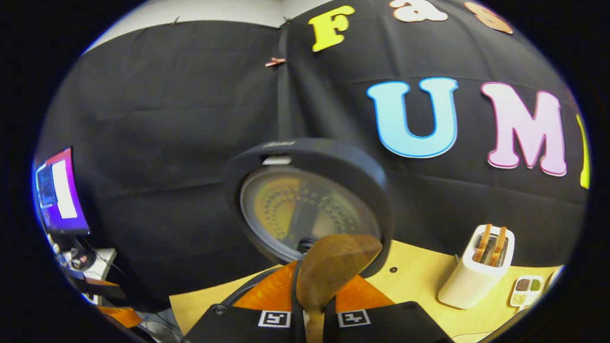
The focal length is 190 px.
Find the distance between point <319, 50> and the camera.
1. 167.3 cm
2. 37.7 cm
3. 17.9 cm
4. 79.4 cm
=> 4. 79.4 cm
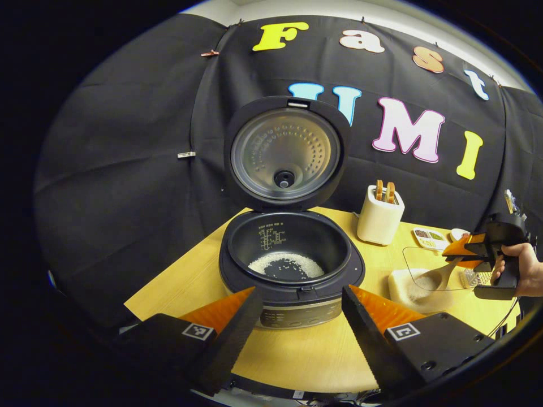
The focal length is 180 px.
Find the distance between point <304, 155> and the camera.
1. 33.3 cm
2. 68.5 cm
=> 1. 33.3 cm
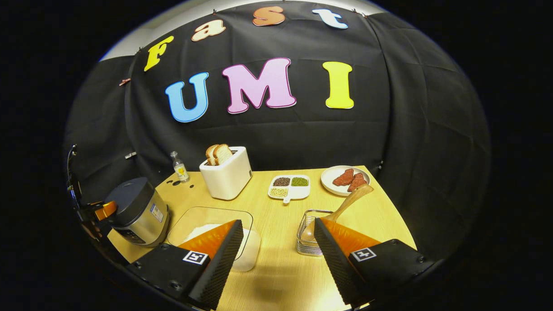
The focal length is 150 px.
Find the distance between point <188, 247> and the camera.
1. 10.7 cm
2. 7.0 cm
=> 2. 7.0 cm
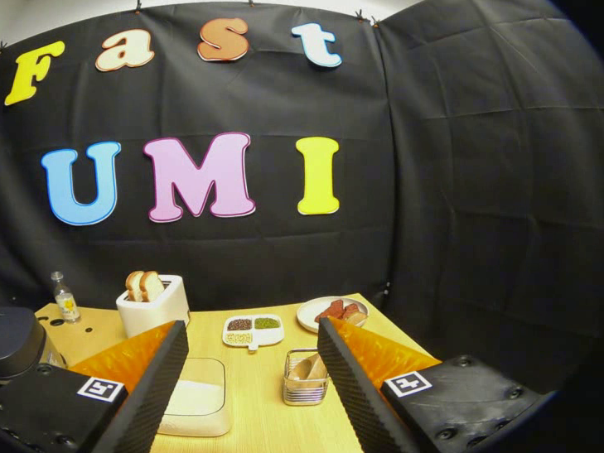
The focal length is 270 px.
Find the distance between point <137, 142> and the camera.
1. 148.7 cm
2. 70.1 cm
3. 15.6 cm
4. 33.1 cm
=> 2. 70.1 cm
